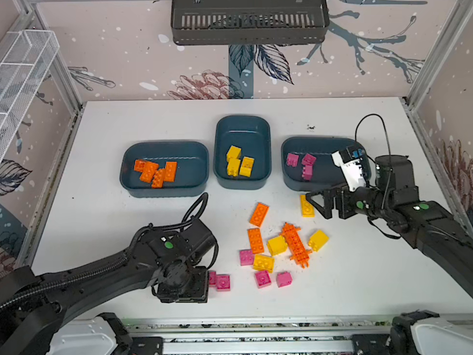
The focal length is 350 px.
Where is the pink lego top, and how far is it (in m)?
(309, 160), 1.064 m
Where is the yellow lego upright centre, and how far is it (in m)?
(247, 163), 1.058 m
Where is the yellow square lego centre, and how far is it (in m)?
(276, 246), 0.893 m
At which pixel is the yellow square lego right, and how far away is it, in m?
(317, 240), 0.899 m
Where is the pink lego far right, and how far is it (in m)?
(284, 278), 0.839 m
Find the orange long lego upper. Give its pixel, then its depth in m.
(260, 211), 0.968 m
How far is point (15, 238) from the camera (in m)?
0.942
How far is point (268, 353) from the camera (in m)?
0.757
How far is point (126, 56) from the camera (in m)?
1.157
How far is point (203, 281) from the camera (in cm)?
73.4
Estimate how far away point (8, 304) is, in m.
0.410
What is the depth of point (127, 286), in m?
0.544
